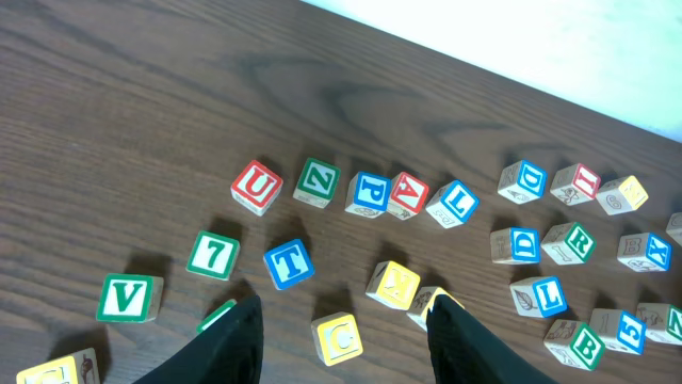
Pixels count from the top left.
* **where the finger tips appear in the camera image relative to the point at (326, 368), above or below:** above
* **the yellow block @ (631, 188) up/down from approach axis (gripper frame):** 87 mm down
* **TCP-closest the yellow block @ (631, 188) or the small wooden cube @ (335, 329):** the small wooden cube
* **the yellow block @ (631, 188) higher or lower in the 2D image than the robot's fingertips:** higher
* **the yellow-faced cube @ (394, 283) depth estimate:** 278 mm
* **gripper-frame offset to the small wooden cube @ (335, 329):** 6 mm to the left, then 132 mm down, then 116 mm forward
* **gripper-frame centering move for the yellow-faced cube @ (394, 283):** 42 mm to the right, then 115 mm down
